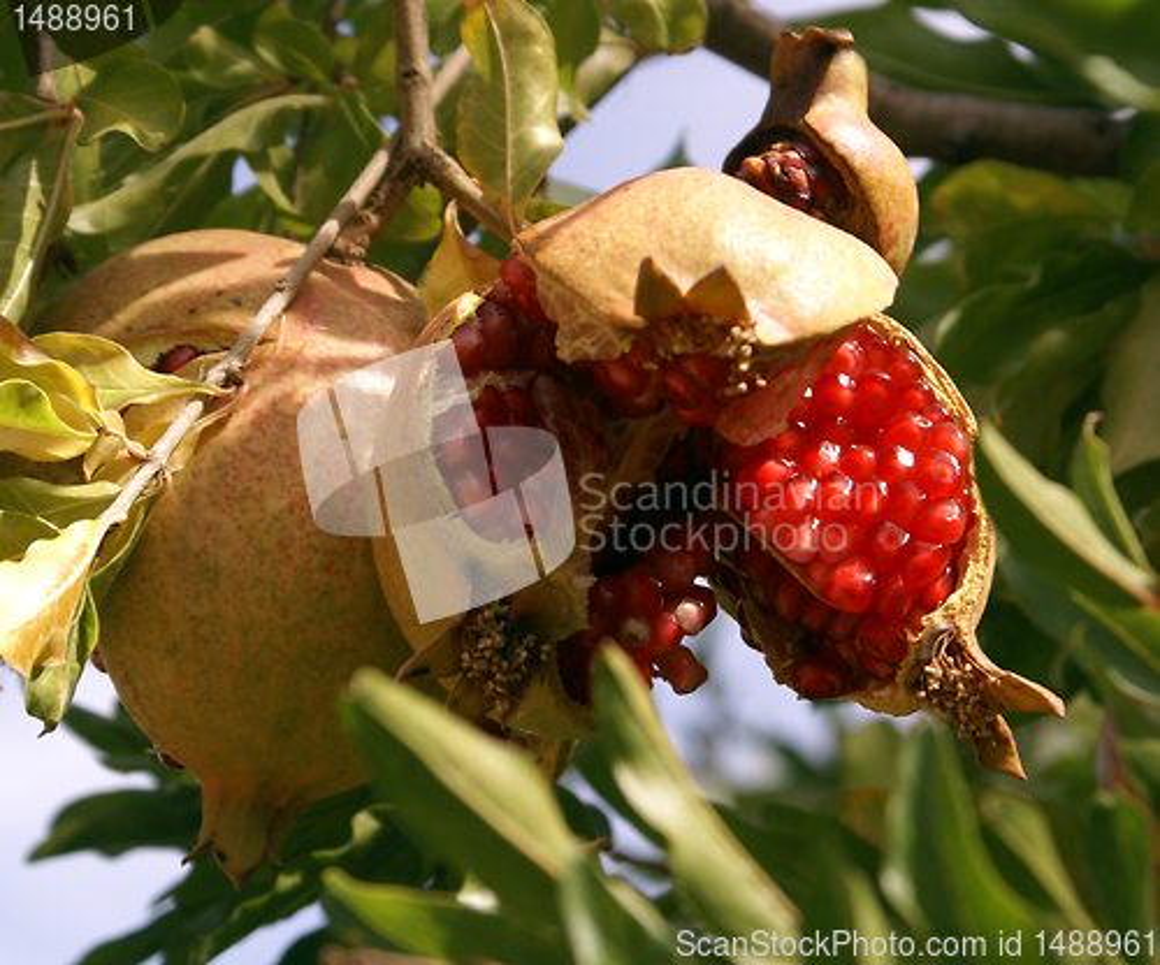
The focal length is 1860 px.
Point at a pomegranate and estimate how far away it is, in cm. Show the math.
Pixel: (734, 421)
Opposite edges: (460, 300), (1059, 704)
Size in the image = √((1059 - 460)² + (704 - 300)²) = 723 px
Physical size ≈ 10.5 cm
Distance = focal length × physical size / size in the image = 1860 × 10.5 / 723 = 27.0 cm
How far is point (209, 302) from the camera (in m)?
0.299
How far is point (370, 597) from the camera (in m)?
0.280
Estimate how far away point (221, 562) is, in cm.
27.5
